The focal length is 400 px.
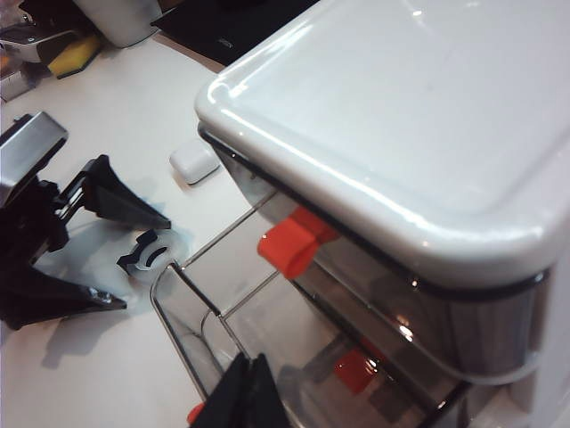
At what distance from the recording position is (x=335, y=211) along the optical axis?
9.5 centimetres

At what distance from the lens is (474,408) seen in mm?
134

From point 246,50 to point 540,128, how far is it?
49.7 centimetres

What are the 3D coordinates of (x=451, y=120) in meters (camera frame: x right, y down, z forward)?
(0.037, -0.021, 0.094)

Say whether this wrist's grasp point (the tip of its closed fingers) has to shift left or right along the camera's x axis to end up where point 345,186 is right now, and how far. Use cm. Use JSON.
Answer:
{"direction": "right", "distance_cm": 2.1}

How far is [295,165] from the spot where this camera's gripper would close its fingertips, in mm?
51

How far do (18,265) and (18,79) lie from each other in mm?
739

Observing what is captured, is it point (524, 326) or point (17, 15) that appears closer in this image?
point (524, 326)

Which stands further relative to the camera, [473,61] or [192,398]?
[192,398]

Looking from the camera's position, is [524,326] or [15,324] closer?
[524,326]

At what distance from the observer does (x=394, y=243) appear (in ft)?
0.263

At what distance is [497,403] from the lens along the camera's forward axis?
0.456 ft

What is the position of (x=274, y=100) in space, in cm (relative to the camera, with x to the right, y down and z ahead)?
(-0.5, -3.6, 13.0)

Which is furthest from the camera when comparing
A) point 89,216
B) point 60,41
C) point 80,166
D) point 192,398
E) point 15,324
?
point 60,41

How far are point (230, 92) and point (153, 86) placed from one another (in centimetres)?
53.3

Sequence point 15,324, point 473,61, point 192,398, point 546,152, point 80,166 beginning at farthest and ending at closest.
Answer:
1. point 80,166
2. point 15,324
3. point 192,398
4. point 473,61
5. point 546,152

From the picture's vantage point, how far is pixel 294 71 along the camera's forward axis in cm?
13.9

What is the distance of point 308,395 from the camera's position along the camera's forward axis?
0.225 meters

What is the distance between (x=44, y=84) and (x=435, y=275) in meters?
0.979

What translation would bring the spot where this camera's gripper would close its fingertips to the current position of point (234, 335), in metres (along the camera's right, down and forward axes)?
(-0.028, 0.044, 0.172)

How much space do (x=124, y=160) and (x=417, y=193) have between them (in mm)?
471

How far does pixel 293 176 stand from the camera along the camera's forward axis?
0.105 meters

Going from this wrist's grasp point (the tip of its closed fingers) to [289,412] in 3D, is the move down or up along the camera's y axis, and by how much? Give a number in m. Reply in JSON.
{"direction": "down", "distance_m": 0.072}

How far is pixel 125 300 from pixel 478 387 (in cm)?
27.9

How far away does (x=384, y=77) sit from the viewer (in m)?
0.117

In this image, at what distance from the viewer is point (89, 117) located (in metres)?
0.626

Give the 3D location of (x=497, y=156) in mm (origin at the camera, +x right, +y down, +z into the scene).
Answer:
(42, -11, 82)
